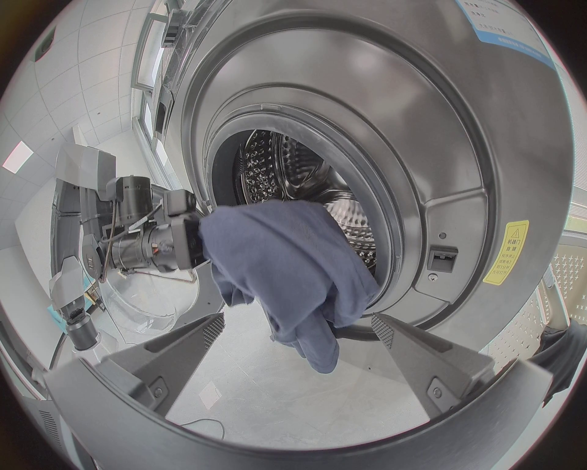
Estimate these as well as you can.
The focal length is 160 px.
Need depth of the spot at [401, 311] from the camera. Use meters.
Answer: I'd estimate 0.147 meters.
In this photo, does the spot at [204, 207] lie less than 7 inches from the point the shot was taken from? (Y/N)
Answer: N.
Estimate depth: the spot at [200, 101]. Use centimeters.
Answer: That's 14.4 centimeters.
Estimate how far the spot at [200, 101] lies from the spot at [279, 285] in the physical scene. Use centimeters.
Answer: I'd say 23.7 centimeters.
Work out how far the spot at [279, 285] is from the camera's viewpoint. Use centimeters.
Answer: Depth: 12.4 centimeters.
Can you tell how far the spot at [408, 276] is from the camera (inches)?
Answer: Approximately 4.8 inches.
